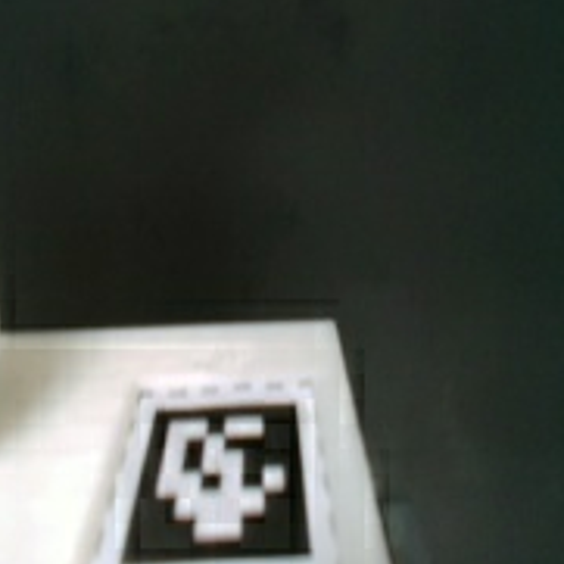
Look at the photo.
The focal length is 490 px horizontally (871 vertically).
Need depth of the spot at x=73, y=269 from the camera. (Unit: inches)
=> 5.2
depth from camera for the spot at x=444, y=194
(Unit: inches)
=> 5.4
Could you estimate how far the spot at x=381, y=91 is from the camera? (Unit: inches)
=> 5.1
Could you work out the distance between the spot at x=188, y=88 and the spot at x=82, y=157? (Unit: inches)
=> 1.2
What's the camera's distance to the spot at x=387, y=266? (Unit: inches)
=> 5.5
If you stretched a string from the spot at x=387, y=266 straight to the spot at x=73, y=269, how long would it be? (Unit: inches)
=> 3.4
